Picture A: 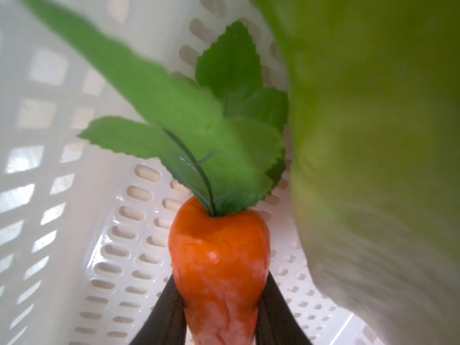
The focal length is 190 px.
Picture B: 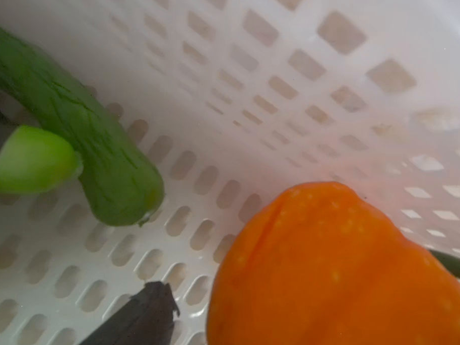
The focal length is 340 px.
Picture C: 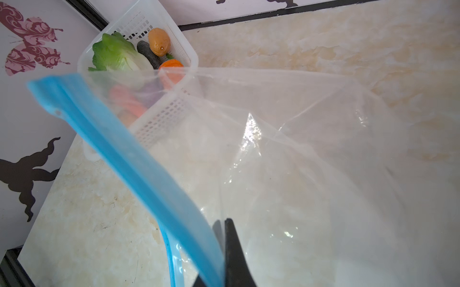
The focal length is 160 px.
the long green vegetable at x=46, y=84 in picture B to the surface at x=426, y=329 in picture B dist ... 0.115 m
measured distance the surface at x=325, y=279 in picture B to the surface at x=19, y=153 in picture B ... 0.083 m
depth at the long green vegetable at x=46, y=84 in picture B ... 0.112 m
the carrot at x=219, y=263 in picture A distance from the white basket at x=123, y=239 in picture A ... 0.059 m
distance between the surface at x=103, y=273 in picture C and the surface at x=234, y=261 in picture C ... 0.420 m
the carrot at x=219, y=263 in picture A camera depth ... 0.061 m
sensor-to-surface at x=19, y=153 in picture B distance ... 0.104 m
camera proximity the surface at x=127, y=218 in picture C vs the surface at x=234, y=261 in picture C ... the surface at x=234, y=261 in picture C
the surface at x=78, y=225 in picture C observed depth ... 0.395 m
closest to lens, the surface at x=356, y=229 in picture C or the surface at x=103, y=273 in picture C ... the surface at x=356, y=229 in picture C
